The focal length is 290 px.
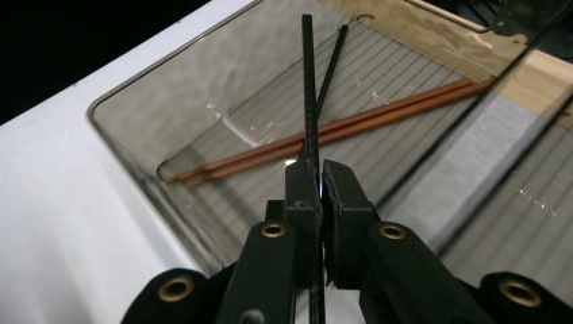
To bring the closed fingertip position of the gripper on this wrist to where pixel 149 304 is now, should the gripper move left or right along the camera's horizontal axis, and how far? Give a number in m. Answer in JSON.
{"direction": "left", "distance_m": 0.033}

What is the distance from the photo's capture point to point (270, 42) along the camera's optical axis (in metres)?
0.24

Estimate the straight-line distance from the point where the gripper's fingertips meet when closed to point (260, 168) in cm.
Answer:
11.3

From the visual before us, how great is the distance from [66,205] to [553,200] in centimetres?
34.4

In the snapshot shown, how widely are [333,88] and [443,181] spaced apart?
11.5 cm

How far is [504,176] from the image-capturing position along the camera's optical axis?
20.0 centimetres

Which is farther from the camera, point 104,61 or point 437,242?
point 104,61

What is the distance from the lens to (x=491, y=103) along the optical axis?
0.23 meters

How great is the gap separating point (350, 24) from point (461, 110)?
0.14 metres

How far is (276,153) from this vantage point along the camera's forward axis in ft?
0.72

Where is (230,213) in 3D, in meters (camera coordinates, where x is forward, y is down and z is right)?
(0.207, 0.037, -0.039)

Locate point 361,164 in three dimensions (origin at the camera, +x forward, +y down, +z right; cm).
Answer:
(21.4, 0.1, 5.5)

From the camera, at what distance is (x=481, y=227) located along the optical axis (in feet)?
0.60

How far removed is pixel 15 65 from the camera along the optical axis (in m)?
0.29

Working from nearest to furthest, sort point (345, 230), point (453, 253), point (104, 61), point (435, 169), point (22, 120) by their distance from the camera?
point (345, 230)
point (453, 253)
point (435, 169)
point (22, 120)
point (104, 61)

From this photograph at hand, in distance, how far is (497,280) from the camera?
55 mm

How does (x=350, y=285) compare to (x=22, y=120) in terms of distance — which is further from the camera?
(x=22, y=120)

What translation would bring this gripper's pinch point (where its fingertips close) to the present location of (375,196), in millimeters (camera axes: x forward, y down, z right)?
(88, 17, 52)

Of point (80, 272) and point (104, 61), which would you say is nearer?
point (80, 272)

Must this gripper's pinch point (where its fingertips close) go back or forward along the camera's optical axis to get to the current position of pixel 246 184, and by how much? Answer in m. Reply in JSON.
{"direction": "forward", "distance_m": 0.104}

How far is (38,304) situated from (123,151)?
12.3 centimetres

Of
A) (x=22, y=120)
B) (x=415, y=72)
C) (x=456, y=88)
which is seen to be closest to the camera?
(x=456, y=88)

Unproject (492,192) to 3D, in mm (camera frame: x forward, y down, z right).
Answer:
(195, 20, 138)

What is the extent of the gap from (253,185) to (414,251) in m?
0.16

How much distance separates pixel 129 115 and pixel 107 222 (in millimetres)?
85

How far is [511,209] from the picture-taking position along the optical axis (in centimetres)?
18.8

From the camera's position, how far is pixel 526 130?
0.21 m
